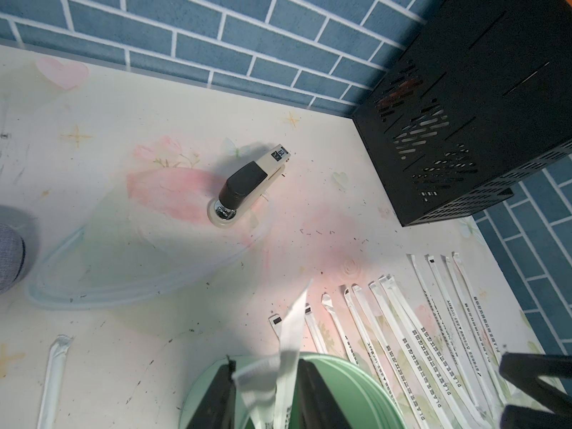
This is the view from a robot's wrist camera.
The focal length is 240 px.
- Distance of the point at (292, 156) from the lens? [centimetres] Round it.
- 41cm.
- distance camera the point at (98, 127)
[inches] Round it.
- 11in.
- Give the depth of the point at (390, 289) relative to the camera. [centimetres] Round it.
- 39cm.
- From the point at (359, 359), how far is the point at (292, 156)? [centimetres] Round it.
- 30cm.
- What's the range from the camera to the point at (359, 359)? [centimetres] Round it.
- 31cm.
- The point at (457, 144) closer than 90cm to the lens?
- Yep.
